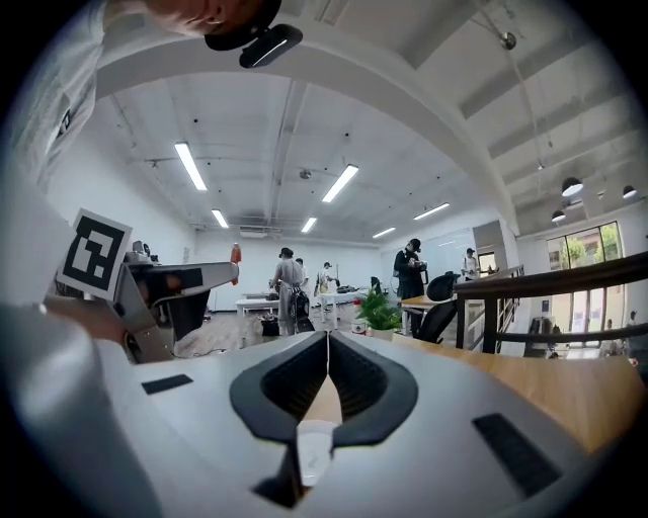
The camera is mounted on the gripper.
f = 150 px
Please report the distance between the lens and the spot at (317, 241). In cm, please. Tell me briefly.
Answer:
About 630 cm from the camera.
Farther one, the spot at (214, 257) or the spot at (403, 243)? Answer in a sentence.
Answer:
The spot at (403, 243) is the more distant one.
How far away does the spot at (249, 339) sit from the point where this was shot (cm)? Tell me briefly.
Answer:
278 cm from the camera.
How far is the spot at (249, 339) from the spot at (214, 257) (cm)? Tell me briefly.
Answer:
Estimated: 385 cm.
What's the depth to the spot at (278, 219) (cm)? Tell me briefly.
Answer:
About 569 cm from the camera.
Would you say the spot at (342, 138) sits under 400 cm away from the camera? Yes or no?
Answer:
Yes
